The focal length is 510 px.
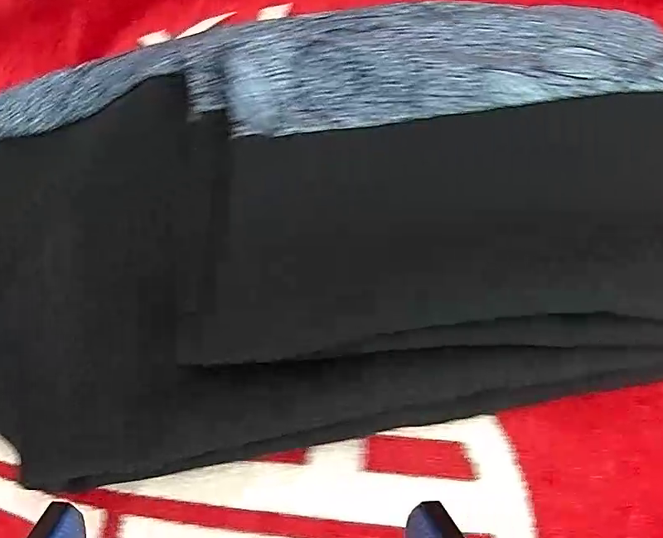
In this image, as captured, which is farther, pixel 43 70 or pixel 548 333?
pixel 43 70

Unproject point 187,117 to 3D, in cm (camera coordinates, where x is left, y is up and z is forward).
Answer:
(5.4, 6.2, 19.0)

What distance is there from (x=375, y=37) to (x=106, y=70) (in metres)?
0.127

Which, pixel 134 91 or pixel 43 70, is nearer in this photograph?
pixel 134 91

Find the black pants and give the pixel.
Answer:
[256,275]

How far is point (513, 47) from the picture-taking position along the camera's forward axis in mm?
181

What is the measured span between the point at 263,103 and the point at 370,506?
0.474ft

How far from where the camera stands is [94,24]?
0.284m

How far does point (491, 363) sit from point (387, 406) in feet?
0.115

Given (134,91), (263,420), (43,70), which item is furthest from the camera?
(43,70)

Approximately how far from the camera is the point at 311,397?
0.145 meters

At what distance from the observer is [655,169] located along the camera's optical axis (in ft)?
0.515

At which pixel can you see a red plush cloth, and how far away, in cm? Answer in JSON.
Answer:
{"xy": [629, 516], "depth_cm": 14.1}

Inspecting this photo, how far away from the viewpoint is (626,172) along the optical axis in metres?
0.157

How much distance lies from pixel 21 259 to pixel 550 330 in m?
0.197

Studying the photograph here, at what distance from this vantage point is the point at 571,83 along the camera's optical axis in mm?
173

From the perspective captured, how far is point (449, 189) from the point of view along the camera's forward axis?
159mm

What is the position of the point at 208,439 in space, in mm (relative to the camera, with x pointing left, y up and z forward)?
(37, -52, 146)

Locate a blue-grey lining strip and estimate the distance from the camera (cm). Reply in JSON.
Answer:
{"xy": [421, 61], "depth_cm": 18.0}

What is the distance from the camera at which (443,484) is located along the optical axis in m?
0.155
